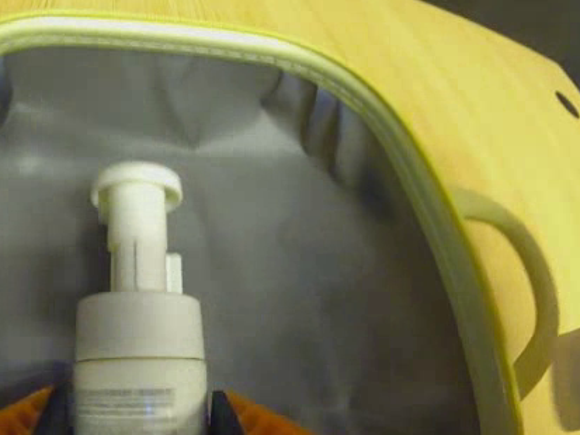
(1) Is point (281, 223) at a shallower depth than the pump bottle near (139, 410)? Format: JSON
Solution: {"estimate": false}
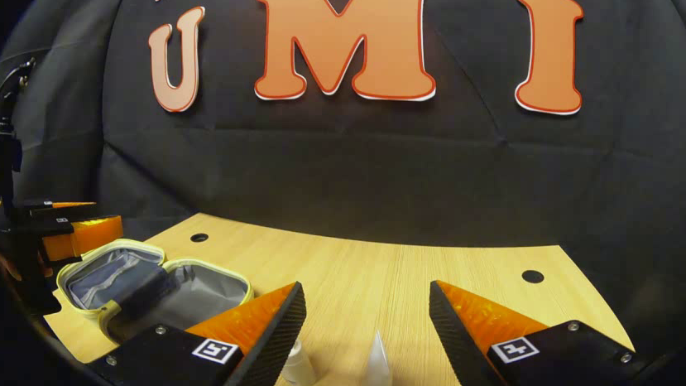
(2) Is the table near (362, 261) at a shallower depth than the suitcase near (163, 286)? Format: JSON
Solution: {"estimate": false}
